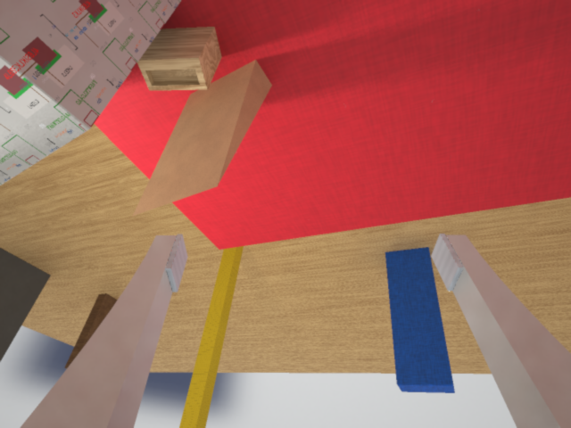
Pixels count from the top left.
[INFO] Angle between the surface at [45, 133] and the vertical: 90 degrees
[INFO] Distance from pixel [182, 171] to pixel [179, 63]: 118 millimetres
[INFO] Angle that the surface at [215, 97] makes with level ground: 90 degrees
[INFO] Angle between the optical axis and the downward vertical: 52 degrees
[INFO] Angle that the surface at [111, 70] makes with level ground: 90 degrees
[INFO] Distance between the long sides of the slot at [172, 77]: 18 millimetres
